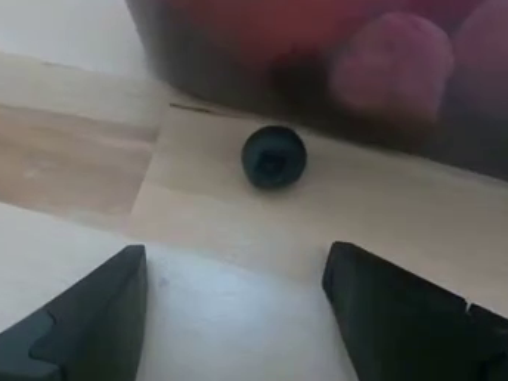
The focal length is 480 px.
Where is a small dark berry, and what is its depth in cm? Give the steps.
Position in the image: (272, 154)
Edges: (241, 158), (306, 158)
Size in the image = 306 - 241 = 65 px
Physical size ~ 1.5 cm
Distance = focal length * physical size / size in the image = 480 * 1.5 / 65 = 11.1 cm
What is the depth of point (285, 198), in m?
0.11
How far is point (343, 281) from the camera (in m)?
0.10
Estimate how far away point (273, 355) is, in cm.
9.7
